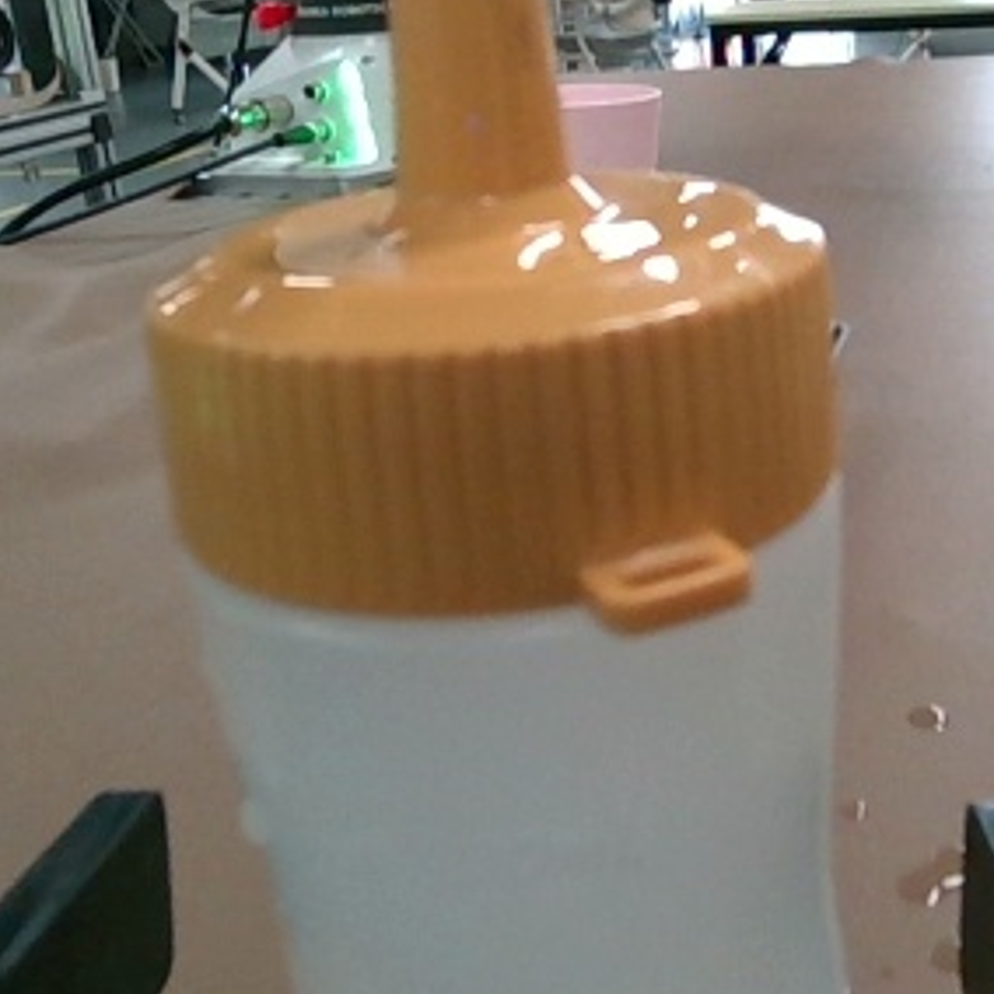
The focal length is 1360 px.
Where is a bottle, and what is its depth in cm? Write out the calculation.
Position in the image: (533, 715)
Opposite edges: (163, 447), (838, 414)
Size in pixels = sqrt((838 - 163)^2 + (447 - 414)^2) = 676 px
True size ≈ 4.2 cm
Distance = focal length * true size / size in pixels = 1360 * 4.2 / 676 = 8.4 cm
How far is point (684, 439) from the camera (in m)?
0.077
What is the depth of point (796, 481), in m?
0.083
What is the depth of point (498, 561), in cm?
7.6
